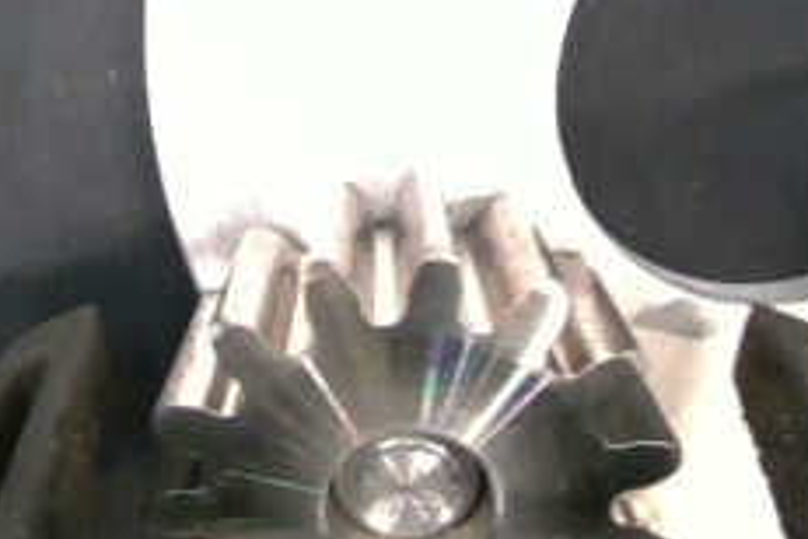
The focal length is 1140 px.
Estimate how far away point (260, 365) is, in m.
0.102
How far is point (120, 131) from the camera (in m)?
0.129
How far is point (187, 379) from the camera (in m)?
0.106
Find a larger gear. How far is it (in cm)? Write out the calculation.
Location: (414, 414)
Opposite edges: (157, 427), (673, 468)
Apparent size = √((673 − 157)² + (468 − 427)²) = 518 px
True size ≈ 4.8 cm
Depth = focal length × true size ÷ apparent size = 1140 × 4.8 ÷ 518 = 10.6 cm
